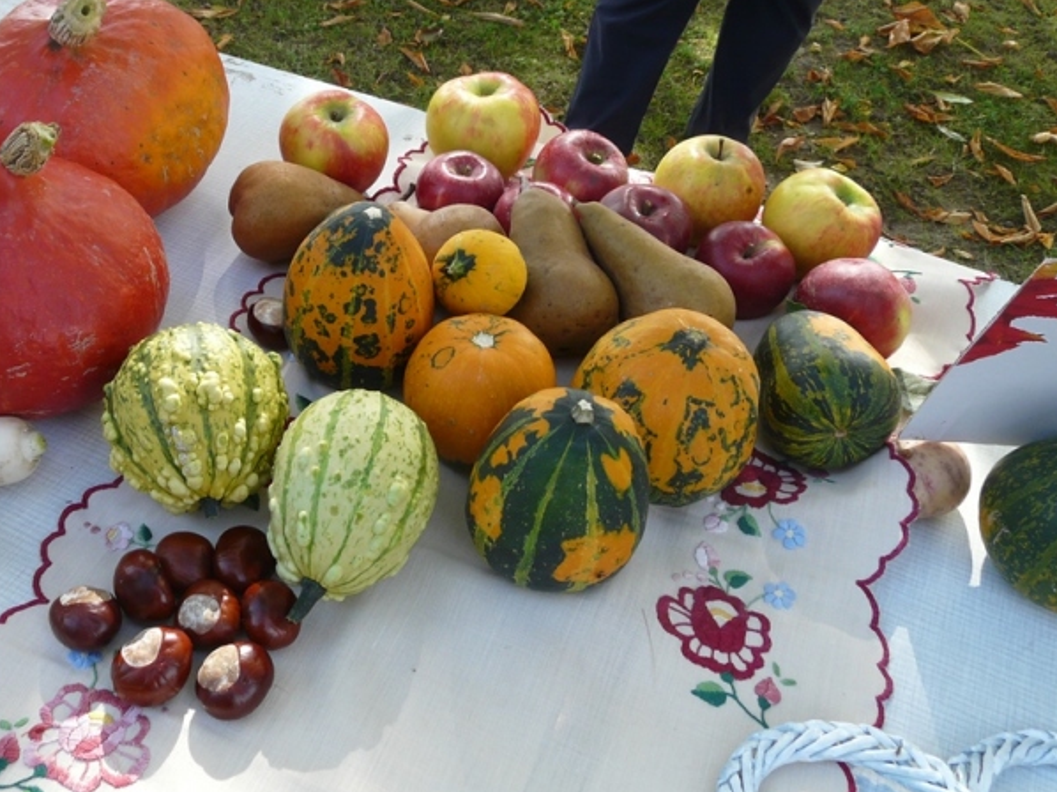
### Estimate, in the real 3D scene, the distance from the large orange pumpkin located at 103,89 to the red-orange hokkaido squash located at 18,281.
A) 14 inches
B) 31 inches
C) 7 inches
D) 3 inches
C

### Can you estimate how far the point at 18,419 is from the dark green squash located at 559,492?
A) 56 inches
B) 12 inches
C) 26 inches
B

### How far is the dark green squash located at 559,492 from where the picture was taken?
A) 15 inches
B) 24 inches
B

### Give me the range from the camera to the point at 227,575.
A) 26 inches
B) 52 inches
A

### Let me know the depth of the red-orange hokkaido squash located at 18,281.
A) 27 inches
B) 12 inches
A

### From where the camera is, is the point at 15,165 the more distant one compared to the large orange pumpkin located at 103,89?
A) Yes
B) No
B

